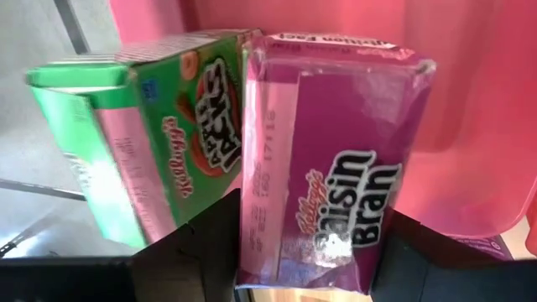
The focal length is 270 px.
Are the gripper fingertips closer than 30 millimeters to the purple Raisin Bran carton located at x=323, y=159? no
